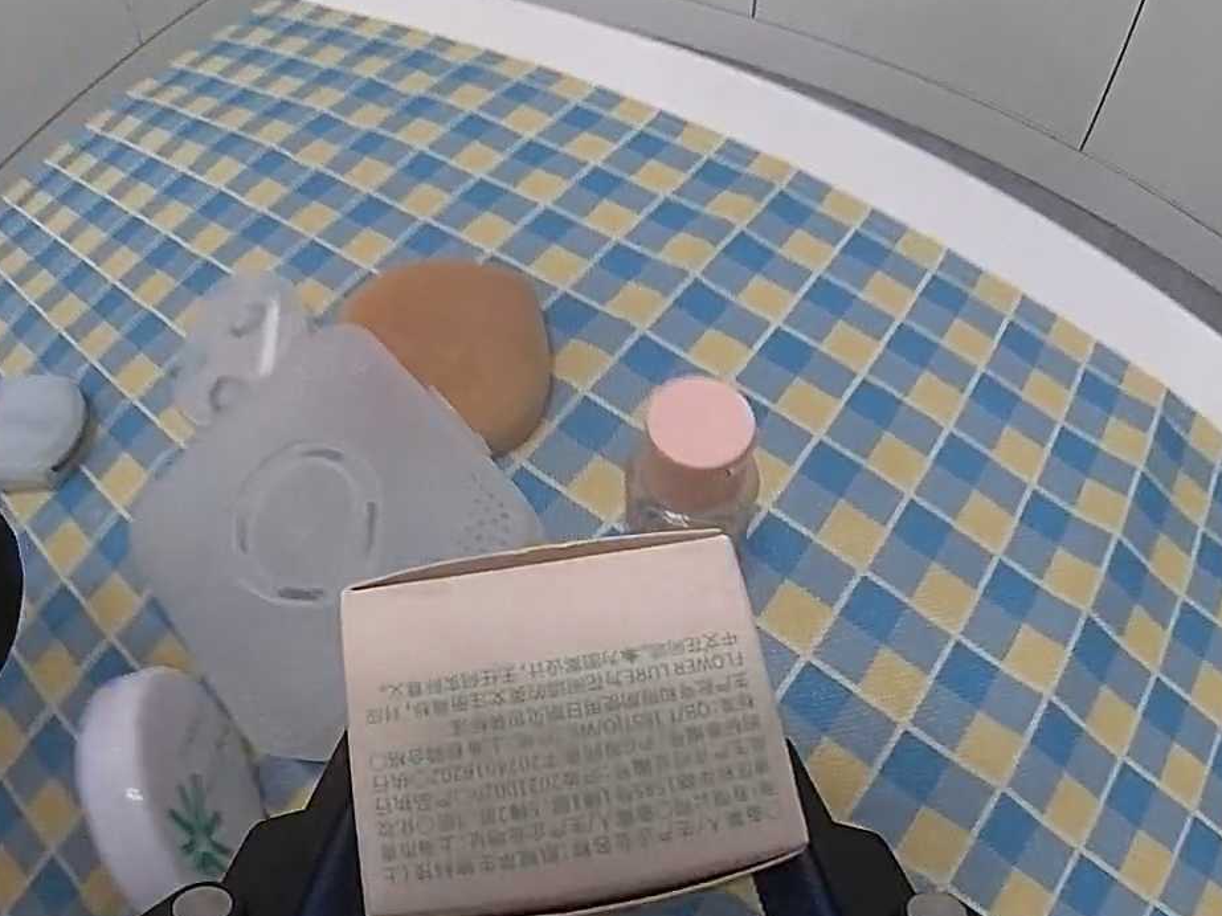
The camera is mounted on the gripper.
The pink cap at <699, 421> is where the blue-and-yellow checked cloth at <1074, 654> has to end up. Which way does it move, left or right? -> left
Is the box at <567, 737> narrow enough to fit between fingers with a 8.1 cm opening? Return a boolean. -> true
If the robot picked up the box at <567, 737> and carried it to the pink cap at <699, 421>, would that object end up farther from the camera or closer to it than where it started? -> farther
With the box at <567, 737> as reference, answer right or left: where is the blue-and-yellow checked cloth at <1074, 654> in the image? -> right
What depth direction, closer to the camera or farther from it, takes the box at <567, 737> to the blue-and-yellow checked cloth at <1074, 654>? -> farther
